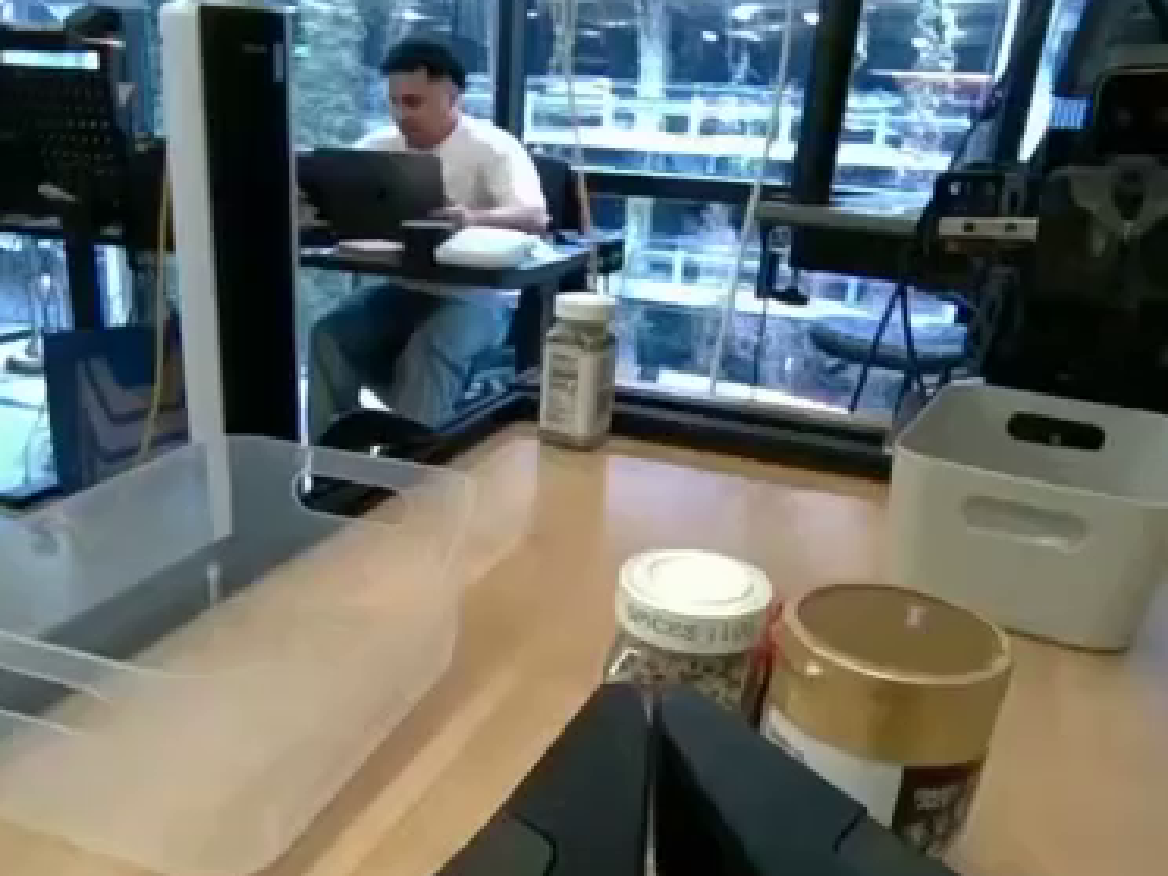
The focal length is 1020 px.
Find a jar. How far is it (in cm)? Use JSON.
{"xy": [582, 343], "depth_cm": 72.5}
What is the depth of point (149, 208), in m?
2.354
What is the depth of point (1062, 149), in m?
0.568
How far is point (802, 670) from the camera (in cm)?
25.3
